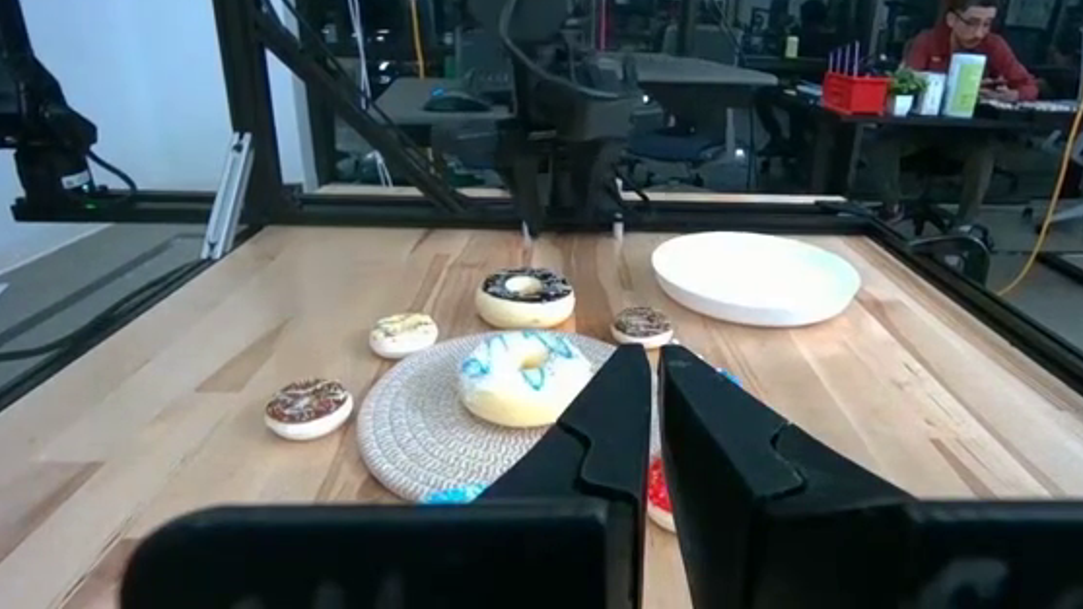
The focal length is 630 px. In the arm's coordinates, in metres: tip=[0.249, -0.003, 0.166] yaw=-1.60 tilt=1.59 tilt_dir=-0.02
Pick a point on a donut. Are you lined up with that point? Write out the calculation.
Donut: pixel (524, 298)
Spot straight below the gripper: below the picture
Error right in the picture ≈ -0.071 m
Error up in the picture ≈ 0.375 m
Picture right, in the arm's axes = (cos(yaw), sin(yaw)) = (cos(-1.60), sin(-1.60)) = (-0.029, -1.000)
Picture up, in the arm's axes = (-sin(yaw), cos(yaw)) = (1.000, -0.029)
Move = error right · picture right + error up · picture up = -0.071 · (-0.029, -1.000) + 0.375 · (1.000, -0.029) = (0.377, 0.060) m
Goal = tip + move = (0.249, -0.003) + (0.377, 0.060) = (0.626, 0.057) m
Distance to move = √(0.377² + 0.060²) = 0.382 m
Lined up (within 0.02 m)? 0.382 ≥ 0.02, so no
